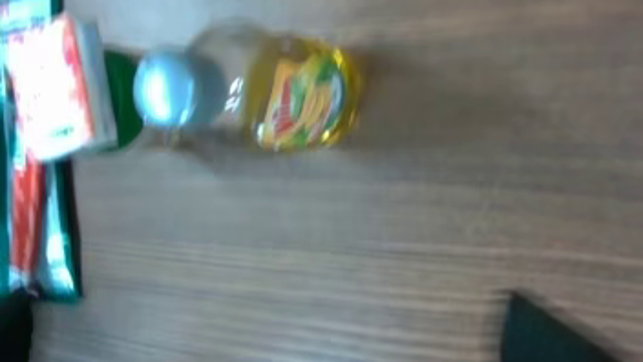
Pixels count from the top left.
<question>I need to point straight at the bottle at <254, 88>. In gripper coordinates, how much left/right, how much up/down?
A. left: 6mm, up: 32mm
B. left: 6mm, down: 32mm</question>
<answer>B</answer>
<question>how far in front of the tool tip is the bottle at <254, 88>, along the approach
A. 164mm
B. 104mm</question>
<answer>A</answer>
